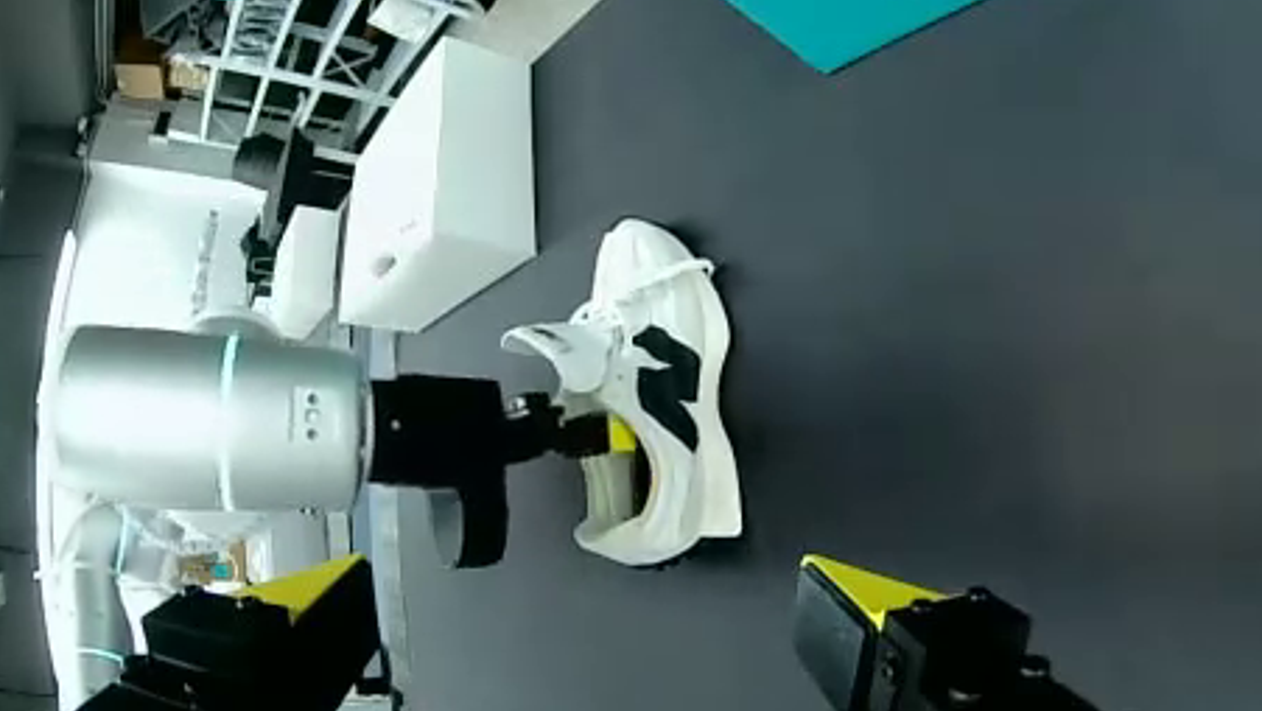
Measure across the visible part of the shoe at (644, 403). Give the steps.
True span: about 23.6 cm
Endpoints: (596, 276), (697, 540)
Span in the image = sqrt((697 - 596)^2 + (540 - 276)^2) = 283 px
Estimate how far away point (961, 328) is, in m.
0.315
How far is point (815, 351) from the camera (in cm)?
40.1
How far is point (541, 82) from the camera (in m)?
0.749
